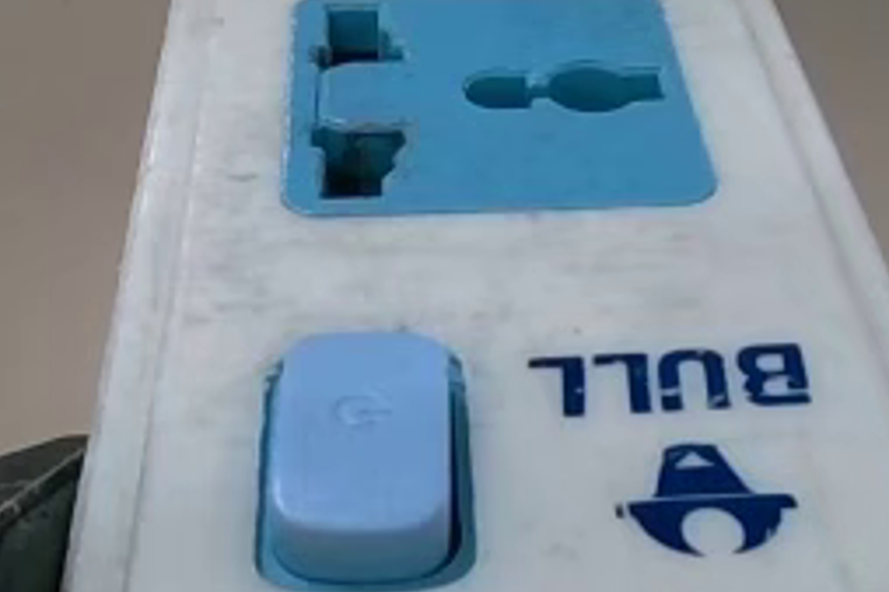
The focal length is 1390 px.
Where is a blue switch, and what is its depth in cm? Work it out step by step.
Location: (362, 443)
Opposite edges: (267, 460), (453, 460)
Size in the image = 453 - 267 = 186 px
True size ≈ 1.0 cm
Distance = focal length · true size / size in the image = 1390 · 1.0 / 186 = 7.5 cm
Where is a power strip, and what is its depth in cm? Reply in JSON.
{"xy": [540, 590], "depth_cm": 7.4}
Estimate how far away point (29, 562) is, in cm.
7.5
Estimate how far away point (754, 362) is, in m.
0.09
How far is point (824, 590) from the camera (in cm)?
7.3
